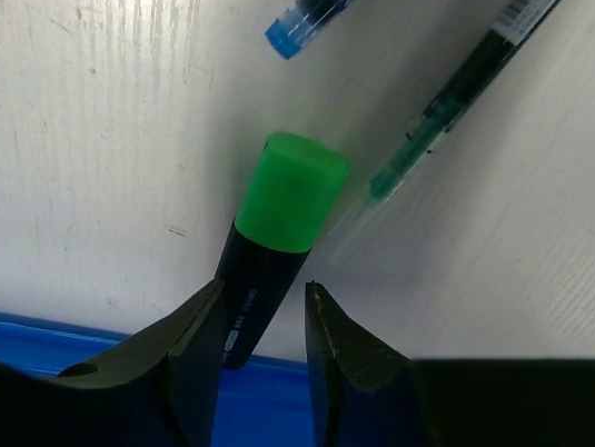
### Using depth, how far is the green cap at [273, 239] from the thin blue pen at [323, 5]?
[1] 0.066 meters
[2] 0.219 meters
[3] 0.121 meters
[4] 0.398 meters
[1]

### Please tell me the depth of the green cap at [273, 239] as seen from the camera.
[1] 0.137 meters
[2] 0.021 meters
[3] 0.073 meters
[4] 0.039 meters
[1]

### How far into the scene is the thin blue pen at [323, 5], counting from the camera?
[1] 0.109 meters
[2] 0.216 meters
[1]

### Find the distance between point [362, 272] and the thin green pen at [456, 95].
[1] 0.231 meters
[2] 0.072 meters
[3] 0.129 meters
[2]

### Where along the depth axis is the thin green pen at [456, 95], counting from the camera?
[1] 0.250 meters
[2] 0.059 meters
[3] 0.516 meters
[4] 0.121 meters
[4]

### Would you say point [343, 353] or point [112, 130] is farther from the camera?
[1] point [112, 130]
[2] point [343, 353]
[1]

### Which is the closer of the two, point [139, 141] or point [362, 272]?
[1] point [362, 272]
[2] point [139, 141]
[2]

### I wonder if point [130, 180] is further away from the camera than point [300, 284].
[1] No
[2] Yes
[1]

